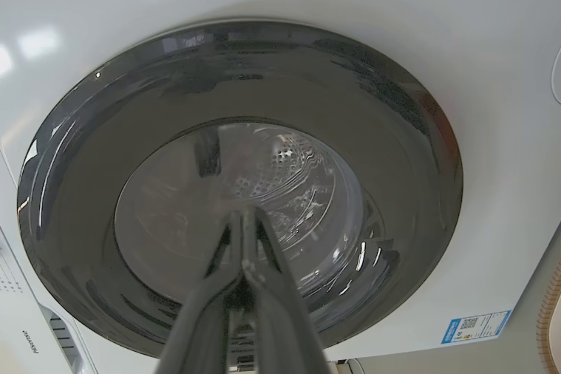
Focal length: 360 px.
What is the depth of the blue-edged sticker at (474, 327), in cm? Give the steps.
Actual size ≈ 9.3 cm
Opposite edges: (445, 332), (504, 323)
Size in the image = √((504 − 445)² + (332 − 323)²) = 60 px
Distance = focal length × actual size ÷ size in the image = 360 × 9.3 ÷ 60 = 55.8 cm
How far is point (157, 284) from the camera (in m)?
0.413
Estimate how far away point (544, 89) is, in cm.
34.8
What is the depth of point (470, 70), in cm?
33.5
